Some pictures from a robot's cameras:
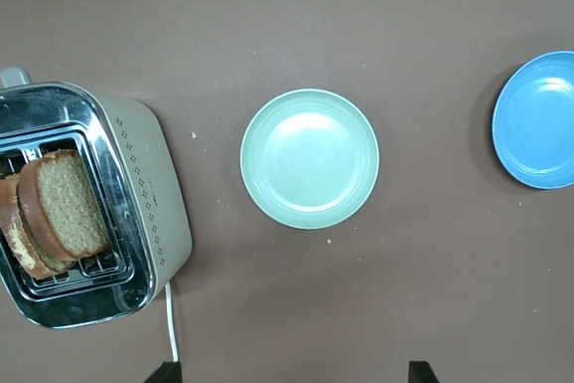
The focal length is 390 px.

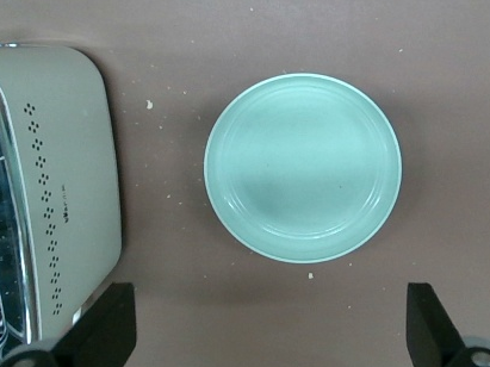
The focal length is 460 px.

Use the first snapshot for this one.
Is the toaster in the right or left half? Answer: left
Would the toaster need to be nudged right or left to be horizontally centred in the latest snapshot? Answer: right
